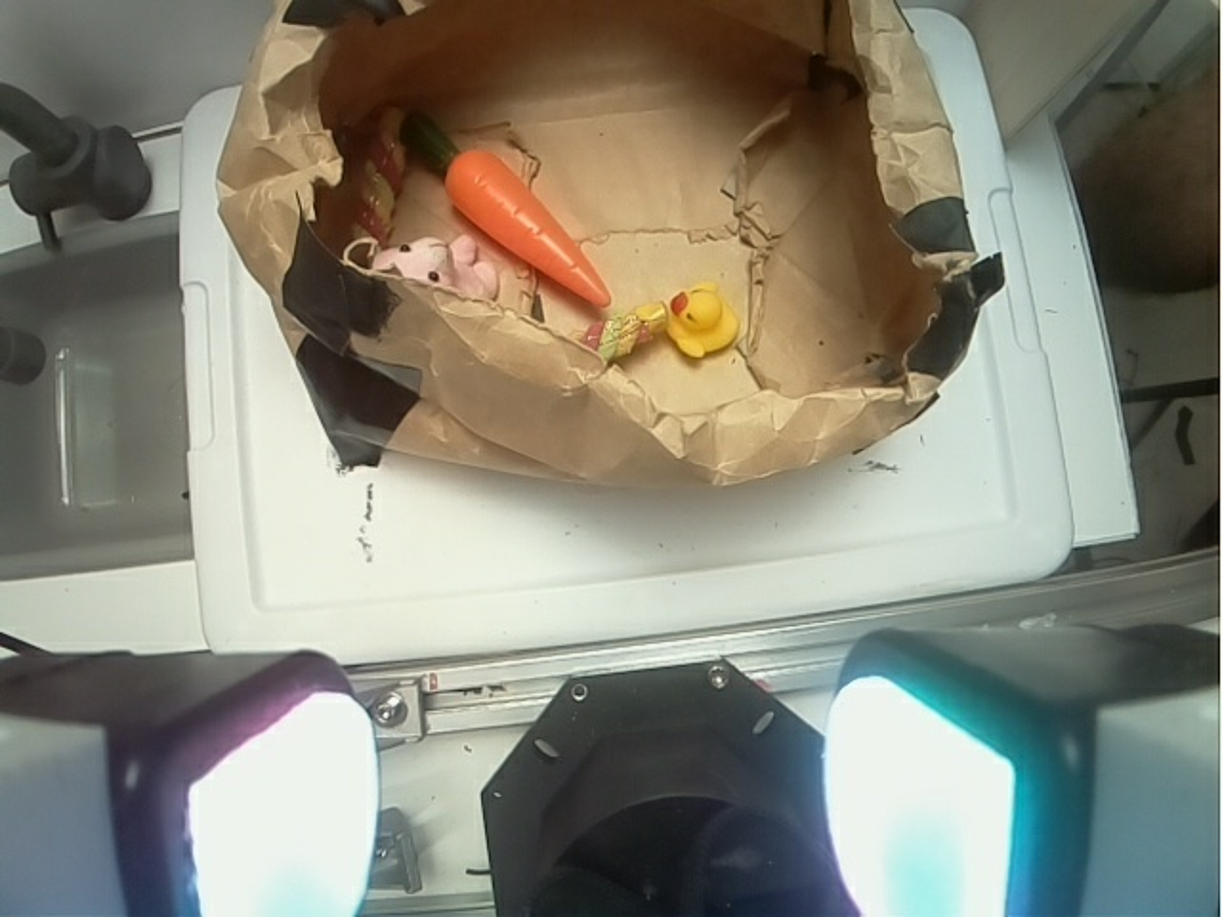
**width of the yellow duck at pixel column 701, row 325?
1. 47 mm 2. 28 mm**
2

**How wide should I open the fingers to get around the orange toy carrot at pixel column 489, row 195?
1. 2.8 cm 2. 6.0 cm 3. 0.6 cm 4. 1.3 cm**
1

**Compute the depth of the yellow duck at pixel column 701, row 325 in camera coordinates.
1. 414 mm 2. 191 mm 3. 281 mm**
3

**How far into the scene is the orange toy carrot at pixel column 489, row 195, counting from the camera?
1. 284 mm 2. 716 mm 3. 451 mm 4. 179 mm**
1

